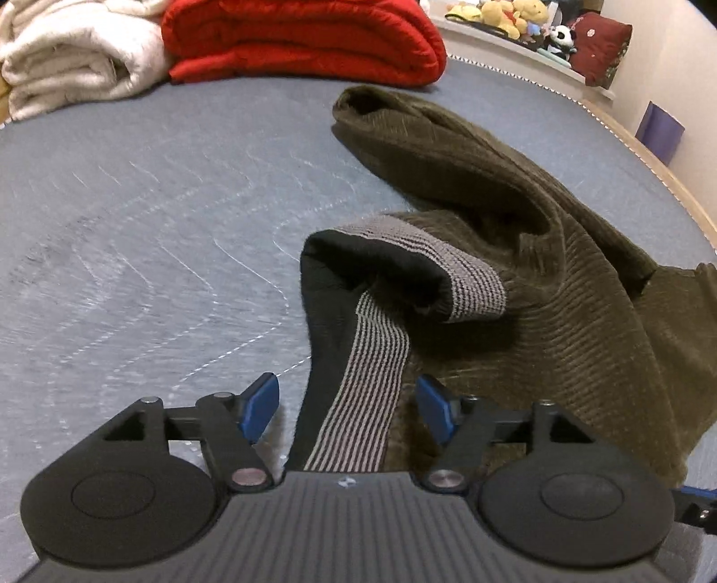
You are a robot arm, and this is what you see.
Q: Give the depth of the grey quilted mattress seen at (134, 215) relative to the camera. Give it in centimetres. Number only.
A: 26.6
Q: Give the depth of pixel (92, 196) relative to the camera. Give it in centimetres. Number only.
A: 27.9
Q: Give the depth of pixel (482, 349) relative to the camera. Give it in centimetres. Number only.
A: 20.8
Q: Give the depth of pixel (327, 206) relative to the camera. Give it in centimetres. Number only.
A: 29.9
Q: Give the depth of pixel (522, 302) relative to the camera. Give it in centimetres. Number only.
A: 16.2
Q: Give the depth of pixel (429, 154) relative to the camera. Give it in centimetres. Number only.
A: 28.2
